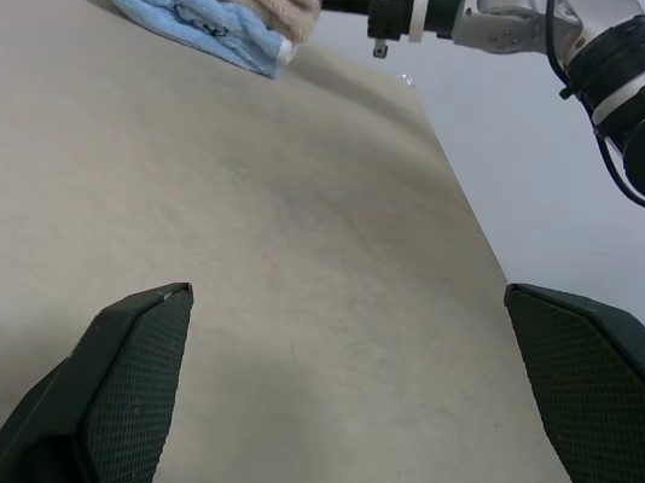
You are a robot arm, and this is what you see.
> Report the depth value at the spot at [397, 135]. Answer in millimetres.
446 millimetres.
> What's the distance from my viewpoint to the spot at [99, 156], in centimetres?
19.9 centimetres.
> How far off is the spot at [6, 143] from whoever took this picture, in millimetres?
176 millimetres.
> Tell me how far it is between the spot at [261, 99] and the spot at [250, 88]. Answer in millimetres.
15 millimetres.
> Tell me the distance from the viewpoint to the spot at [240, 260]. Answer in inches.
7.7 inches.
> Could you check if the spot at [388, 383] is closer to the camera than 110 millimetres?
No.
